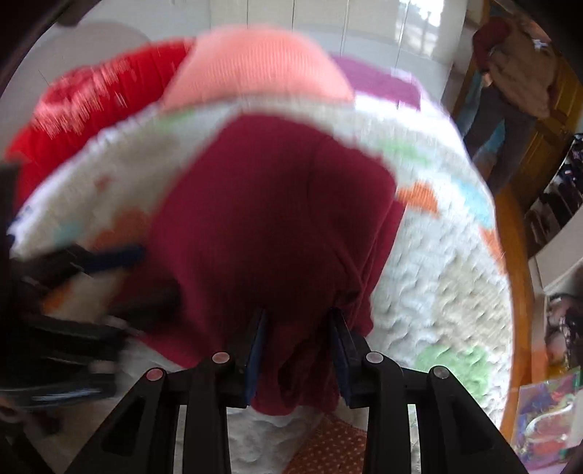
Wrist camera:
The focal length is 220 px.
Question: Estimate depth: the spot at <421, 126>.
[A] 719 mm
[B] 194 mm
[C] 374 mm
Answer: [C] 374 mm

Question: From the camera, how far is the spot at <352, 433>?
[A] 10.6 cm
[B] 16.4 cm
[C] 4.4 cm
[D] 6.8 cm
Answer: [A] 10.6 cm

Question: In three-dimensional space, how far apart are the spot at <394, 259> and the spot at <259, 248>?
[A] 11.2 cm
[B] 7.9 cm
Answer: [A] 11.2 cm

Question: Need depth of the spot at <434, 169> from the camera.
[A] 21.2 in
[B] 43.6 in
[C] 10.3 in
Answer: [C] 10.3 in

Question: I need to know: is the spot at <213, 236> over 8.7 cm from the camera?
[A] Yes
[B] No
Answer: [A] Yes

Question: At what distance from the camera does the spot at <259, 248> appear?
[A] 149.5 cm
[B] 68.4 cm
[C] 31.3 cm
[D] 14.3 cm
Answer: [D] 14.3 cm

